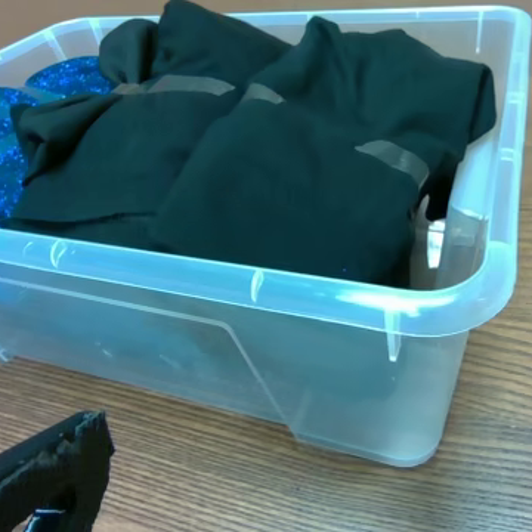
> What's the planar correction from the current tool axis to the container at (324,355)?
0.1 in left, 1.2 in down
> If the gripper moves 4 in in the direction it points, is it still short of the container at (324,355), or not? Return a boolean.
false
